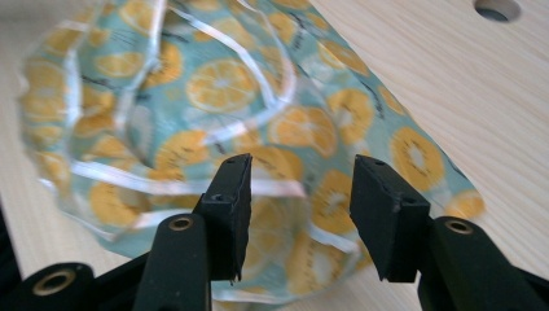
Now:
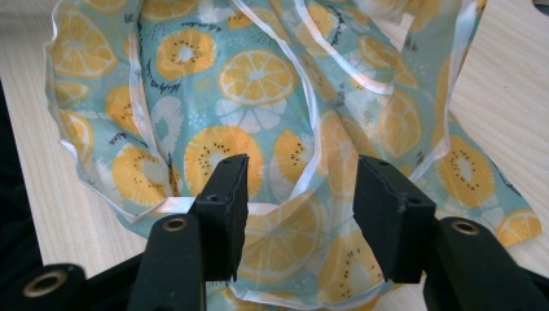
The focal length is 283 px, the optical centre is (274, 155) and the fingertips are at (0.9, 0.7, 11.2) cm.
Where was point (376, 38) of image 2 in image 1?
[334, 41]
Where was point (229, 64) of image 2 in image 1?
[196, 74]
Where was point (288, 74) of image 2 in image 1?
[250, 81]
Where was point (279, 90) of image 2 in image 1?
[242, 95]
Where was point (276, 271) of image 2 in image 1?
[247, 268]
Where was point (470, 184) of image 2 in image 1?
[422, 171]
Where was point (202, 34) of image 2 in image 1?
[170, 47]
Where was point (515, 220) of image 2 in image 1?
[462, 201]
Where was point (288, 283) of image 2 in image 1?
[258, 277]
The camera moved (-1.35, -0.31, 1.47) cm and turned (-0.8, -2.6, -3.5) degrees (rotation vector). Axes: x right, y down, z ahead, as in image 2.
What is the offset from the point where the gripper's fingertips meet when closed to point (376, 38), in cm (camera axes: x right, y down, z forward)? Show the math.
Same point in image 1: (334, 41)
Lens distortion: small
Corrected for the turn = (334, 41) rotated by (0.8, 2.6, 3.5) degrees = (355, 39)
Disparity in x = 355 - 376 = -21 px
Pixels from centre = 355 - 274 = 81 px
Depth = (focal length · move right - pixels from centre · move ahead) / disparity = (283 · (-1.35) - 81 · 1.47) / (-21) = (-382.05 - 119.07) / (-21) = -501.12 / (-21) = 23.9 cm
Right of the camera = (x - centre x) · depth / focal length = (376 - 274) · 23.9 / 283 = 8.6 cm
Down from the camera = (y - centre y) · depth / focal length = (38 - 155) · 23.9 / 283 = -9.9 cm
Offset = (right, down, depth) - fingertips = (8.6, -9.9, 23.9) - (0.9, 0.7, 11.2) = (7.7, -10.6, 12.7) cm
If I closed now, would that point be between the fingertips? no
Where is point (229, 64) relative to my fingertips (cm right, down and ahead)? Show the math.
Same point in image 1: (196, 74)
Lens distortion: small, but the parallax is too slight for a reliable depth
Estimated depth ≈ 18.8 cm
Right of the camera = (x - centre x) · depth / focal length = (229 - 274) · 18.8 / 283 = -3.0 cm
Down from the camera = (y - centre y) · depth / focal length = (64 - 155) · 18.8 / 283 = -6.0 cm
Offset = (right, down, depth) - fingertips = (-3.0, -6.0, 18.8) - (0.9, 0.7, 11.2) = (-3.9, -6.7, 7.6) cm
If I closed now, would that point be between the fingertips? no
